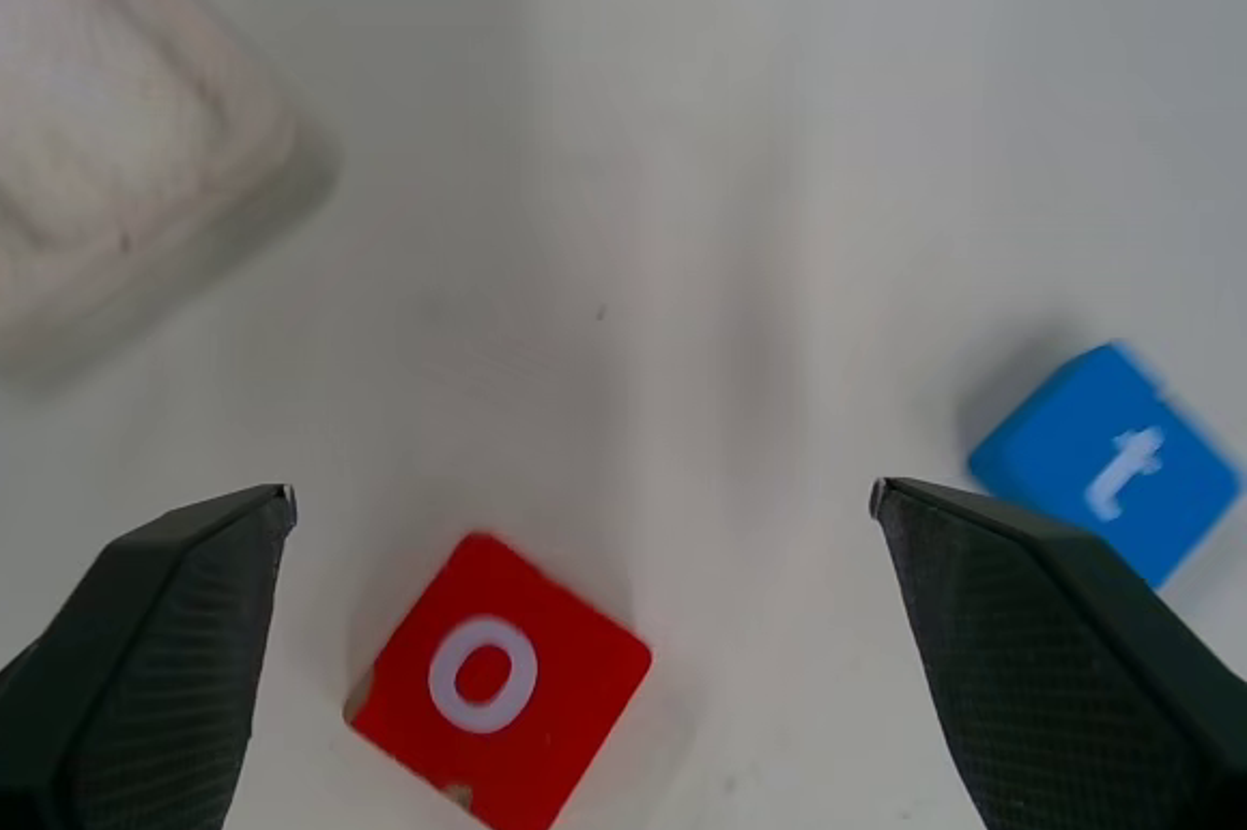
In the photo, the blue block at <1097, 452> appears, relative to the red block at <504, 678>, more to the right.
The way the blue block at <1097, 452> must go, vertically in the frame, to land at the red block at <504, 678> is down.
